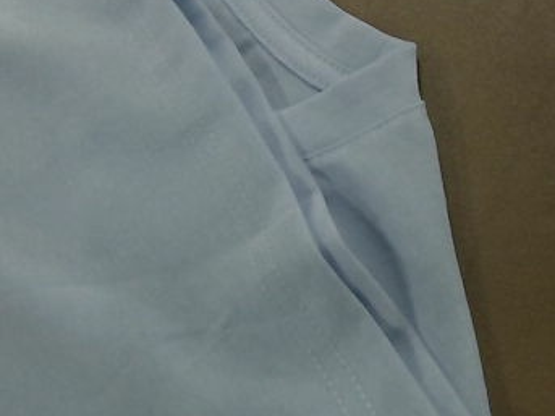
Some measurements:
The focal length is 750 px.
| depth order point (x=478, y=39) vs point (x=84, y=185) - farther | point (x=84, y=185) |
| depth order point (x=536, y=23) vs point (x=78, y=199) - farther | point (x=78, y=199) |
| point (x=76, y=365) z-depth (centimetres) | 22.7 |
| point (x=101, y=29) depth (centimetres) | 25.9 |
